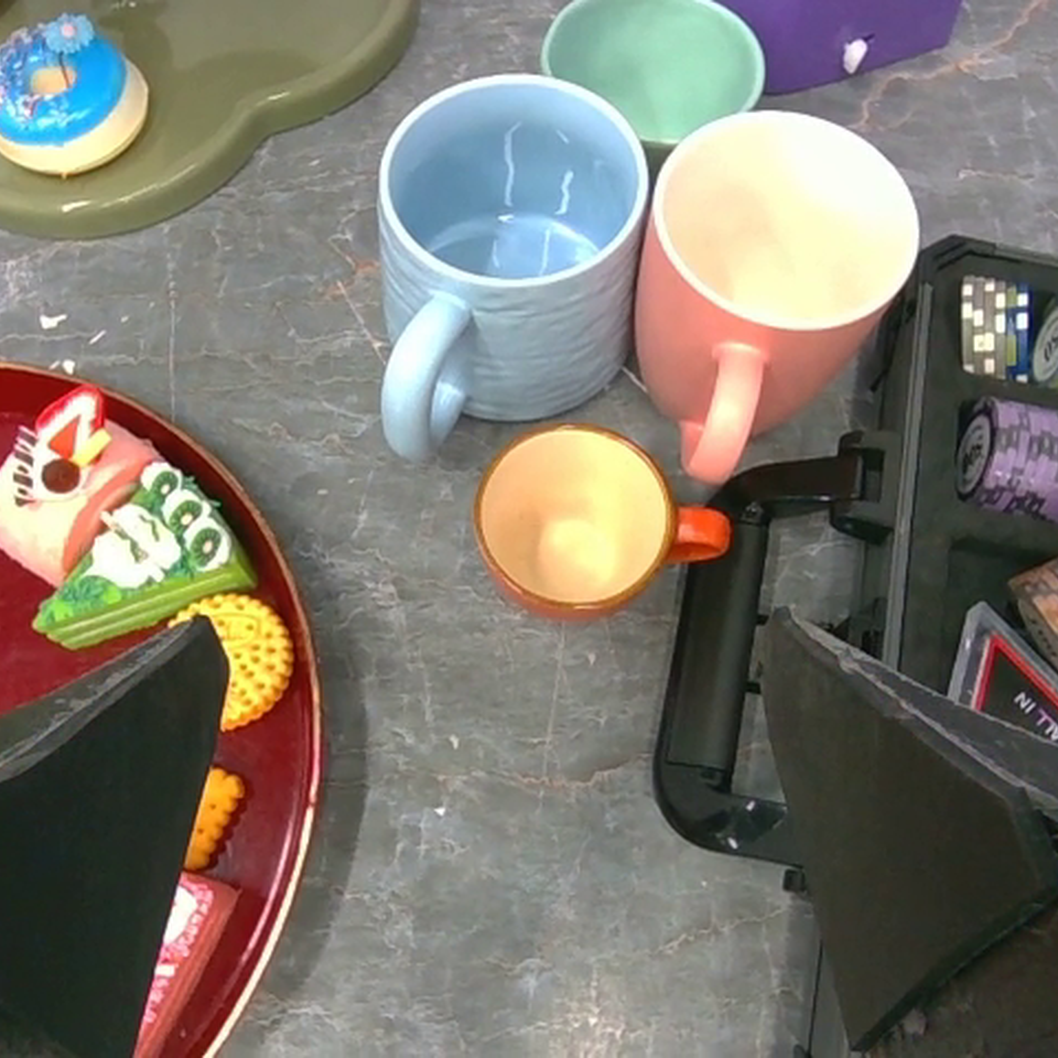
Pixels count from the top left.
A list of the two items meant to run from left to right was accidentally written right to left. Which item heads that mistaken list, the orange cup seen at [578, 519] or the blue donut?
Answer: the orange cup
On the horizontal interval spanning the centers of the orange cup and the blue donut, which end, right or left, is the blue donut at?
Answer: left
